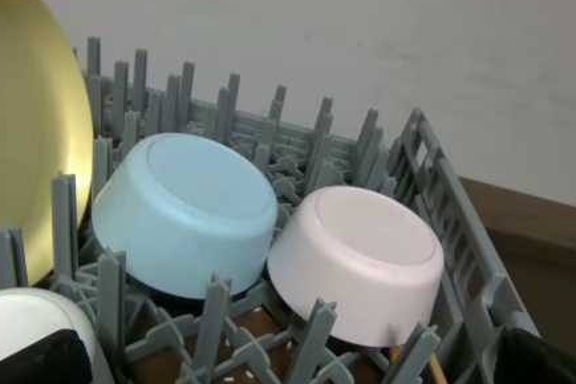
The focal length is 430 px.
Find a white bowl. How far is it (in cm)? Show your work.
Location: (355, 255)
Opposite edges: (289, 223), (432, 309)
Size in pixels = sqrt((432 - 289)^2 + (309 - 223)^2) = 167 px
Real size ≈ 10.1 cm
Distance = focal length * real size / size in pixels = 430 * 10.1 / 167 = 26.0 cm
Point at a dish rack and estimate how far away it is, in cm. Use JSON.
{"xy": [234, 371], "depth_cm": 26.8}
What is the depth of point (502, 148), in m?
0.600
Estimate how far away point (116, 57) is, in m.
0.579
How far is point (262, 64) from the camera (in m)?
0.570
